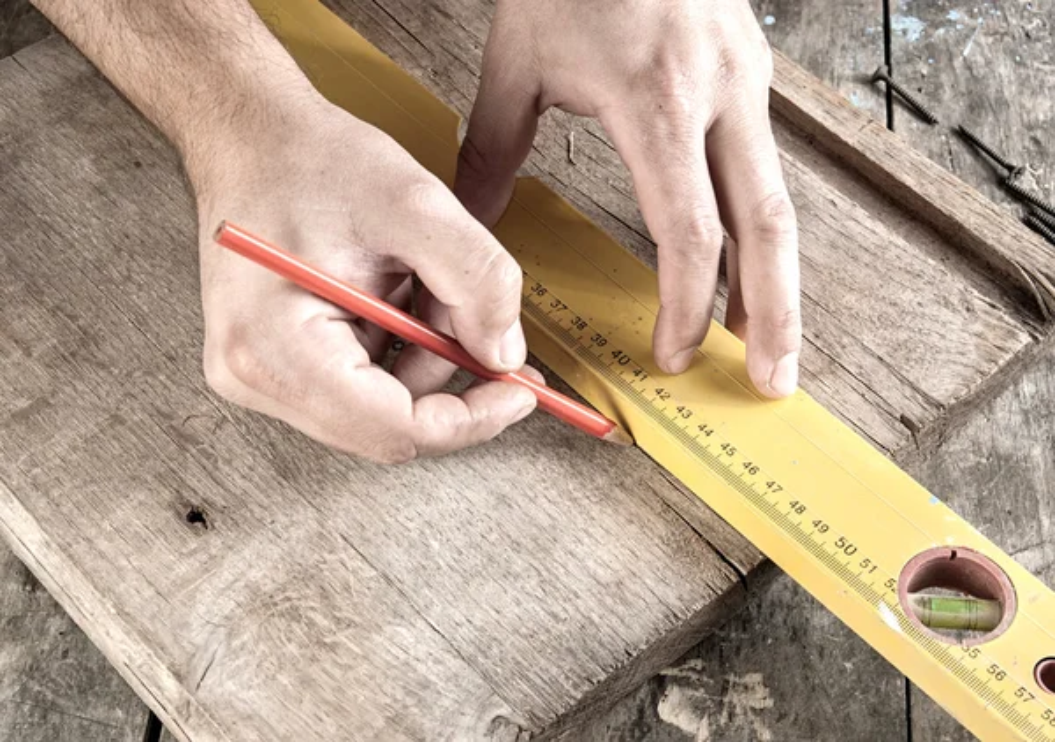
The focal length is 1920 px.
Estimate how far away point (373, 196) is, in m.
0.576
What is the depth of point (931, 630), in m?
0.575
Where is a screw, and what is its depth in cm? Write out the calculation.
Pixel: (904, 94)
Endpoints: (876, 71), (936, 122)
Apparent span = sqrt((936 - 876)^2 + (122 - 71)^2) = 79 px
Real span ≈ 3.4 cm
Depth = focal length * real span / apparent span = 1920 * 3.4 / 79 = 82.6 cm
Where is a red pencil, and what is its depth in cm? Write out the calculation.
Pixel: (408, 327)
Endpoints: (218, 229), (630, 443)
Apparent span = sqrt((630 - 218)^2 + (443 - 229)^2) = 464 px
Real span ≈ 13.9 cm
Depth = focal length * real span / apparent span = 1920 * 13.9 / 464 = 57.5 cm
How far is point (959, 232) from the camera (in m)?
0.699
